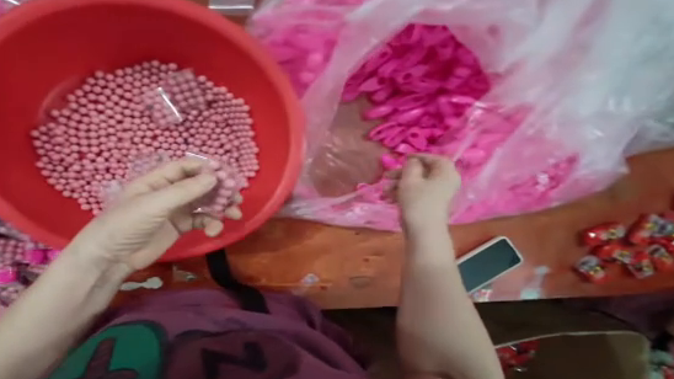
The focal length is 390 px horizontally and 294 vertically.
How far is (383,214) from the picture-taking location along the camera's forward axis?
57.4cm

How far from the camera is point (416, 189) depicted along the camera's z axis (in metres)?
0.46

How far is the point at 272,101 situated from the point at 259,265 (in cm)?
28.6

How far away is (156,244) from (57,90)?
27.7 cm

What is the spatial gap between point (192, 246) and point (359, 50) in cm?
29.0

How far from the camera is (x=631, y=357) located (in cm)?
96.1

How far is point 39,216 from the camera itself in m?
0.34

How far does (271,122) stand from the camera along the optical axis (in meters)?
0.46

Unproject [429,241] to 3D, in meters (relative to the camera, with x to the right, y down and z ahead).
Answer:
(0.093, 0.073, 0.426)

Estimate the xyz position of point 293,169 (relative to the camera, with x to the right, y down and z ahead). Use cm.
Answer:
(-5.0, -2.9, 44.9)

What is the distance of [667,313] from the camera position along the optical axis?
1.00m

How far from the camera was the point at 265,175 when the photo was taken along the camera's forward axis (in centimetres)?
47.0

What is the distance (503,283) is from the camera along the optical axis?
28.73 inches

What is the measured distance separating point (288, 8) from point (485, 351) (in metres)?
0.50

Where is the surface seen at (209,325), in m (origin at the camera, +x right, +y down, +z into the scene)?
(-0.099, 0.141, 0.276)

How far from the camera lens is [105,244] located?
0.25 metres

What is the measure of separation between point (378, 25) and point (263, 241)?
34.3 centimetres
